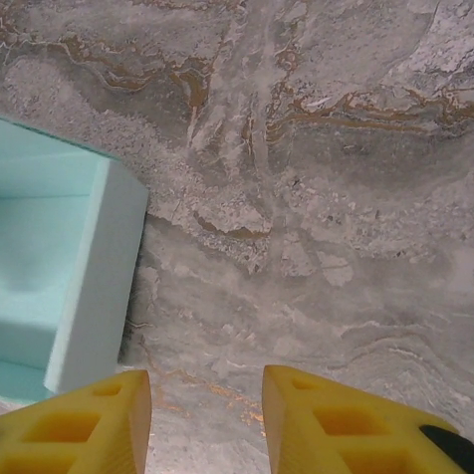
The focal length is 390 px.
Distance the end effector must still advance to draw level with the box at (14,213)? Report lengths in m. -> 0.163 m
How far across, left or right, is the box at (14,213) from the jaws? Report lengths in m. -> left: 0.121 m
